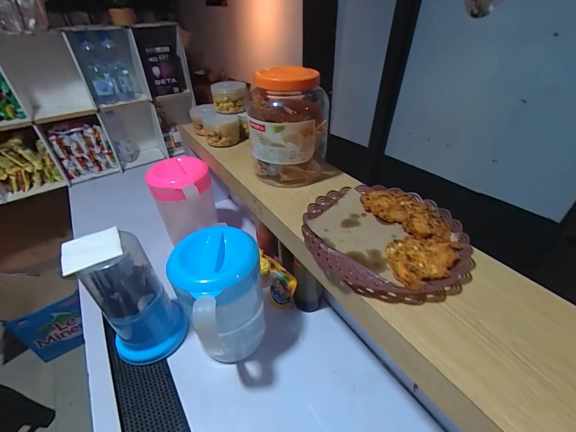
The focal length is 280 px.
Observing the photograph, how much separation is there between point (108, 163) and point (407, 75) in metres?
1.761

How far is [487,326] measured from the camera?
1.050 feet

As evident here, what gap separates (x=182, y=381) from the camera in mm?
568

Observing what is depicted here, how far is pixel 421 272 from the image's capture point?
0.361 metres

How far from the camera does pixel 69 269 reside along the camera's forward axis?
1.432 feet

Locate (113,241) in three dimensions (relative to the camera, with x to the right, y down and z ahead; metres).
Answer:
(-0.297, 0.044, 0.479)

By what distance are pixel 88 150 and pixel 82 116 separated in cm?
13.4

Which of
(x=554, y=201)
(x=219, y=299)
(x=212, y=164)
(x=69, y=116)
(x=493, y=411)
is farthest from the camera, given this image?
(x=554, y=201)

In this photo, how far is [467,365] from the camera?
11.27 inches

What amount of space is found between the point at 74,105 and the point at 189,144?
57.7 centimetres

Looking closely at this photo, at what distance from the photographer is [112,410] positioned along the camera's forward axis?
21.23 inches

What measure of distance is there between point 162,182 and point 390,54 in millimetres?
1696

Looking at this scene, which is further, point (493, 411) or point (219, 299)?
point (219, 299)

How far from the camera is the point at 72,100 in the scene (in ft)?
3.377

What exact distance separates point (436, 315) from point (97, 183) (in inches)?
52.62

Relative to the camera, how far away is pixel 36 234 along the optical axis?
131.5cm

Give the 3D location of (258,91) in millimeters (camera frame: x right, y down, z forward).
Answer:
(-53, -222, 503)

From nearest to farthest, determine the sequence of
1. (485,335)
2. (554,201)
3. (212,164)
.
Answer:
(485,335)
(212,164)
(554,201)

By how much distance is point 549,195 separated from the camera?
1945 mm

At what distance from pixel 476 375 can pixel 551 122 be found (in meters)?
2.038

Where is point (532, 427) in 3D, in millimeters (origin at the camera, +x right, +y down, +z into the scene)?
(212, 184, 243)

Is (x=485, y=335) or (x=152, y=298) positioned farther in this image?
(x=152, y=298)

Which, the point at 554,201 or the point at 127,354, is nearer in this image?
the point at 127,354
